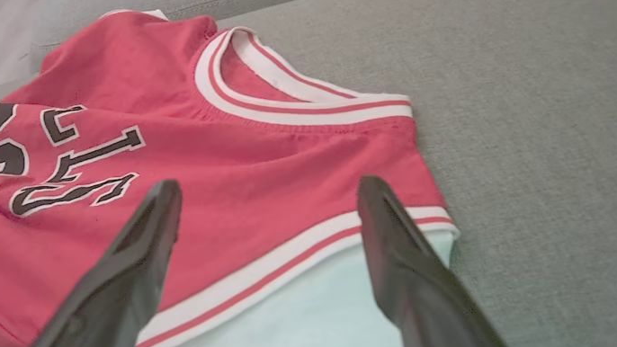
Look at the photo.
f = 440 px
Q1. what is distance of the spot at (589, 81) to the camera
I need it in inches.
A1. 10.0

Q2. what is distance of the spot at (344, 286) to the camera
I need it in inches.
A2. 7.1

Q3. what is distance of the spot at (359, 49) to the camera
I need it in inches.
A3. 12.0

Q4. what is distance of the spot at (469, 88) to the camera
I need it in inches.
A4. 10.2

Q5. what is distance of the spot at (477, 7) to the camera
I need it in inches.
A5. 12.9

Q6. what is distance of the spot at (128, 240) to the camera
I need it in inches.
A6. 3.4

